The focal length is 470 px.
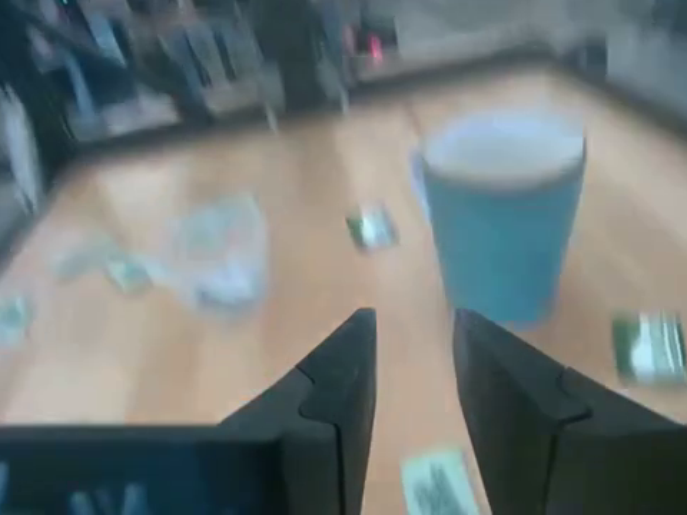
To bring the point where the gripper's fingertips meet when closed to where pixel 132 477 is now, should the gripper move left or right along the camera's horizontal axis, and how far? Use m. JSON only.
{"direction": "left", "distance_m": 0.034}

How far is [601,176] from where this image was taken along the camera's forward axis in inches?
16.68

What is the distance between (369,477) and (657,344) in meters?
0.191

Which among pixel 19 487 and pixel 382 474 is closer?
pixel 19 487

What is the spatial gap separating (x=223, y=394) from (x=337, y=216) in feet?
0.682

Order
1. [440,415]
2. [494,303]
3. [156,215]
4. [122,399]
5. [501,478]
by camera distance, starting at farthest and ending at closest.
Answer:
[156,215] > [122,399] > [494,303] > [440,415] > [501,478]

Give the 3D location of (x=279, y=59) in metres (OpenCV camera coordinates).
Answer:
(-0.086, -0.273, 0.641)

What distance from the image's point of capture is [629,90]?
1.753 feet

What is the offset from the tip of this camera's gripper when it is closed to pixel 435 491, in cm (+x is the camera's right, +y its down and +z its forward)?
(2.9, 10.1, 12.4)

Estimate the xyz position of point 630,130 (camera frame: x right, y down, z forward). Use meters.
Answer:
(0.313, -0.138, 0.480)

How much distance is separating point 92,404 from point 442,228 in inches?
10.40

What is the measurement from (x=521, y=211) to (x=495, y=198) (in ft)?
0.052

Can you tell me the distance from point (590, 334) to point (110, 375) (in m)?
0.334

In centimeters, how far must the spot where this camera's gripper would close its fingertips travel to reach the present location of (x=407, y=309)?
23.3

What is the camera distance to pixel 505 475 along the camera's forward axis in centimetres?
7.4

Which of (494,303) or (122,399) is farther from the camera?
(122,399)

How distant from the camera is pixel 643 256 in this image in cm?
33.2

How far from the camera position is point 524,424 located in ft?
0.217

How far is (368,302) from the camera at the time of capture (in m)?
0.352

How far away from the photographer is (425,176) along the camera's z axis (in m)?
0.273

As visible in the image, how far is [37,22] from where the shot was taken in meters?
0.596

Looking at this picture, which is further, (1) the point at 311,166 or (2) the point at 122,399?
(1) the point at 311,166

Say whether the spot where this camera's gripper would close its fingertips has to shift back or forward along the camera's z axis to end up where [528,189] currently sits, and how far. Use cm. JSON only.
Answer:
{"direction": "forward", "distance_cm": 11.8}

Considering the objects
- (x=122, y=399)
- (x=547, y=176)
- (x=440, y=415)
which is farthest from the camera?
(x=122, y=399)

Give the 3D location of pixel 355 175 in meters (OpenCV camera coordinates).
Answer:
(0.015, -0.091, 0.515)

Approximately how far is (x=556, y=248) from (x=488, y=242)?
0.136 feet

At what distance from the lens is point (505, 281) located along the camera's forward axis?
275mm
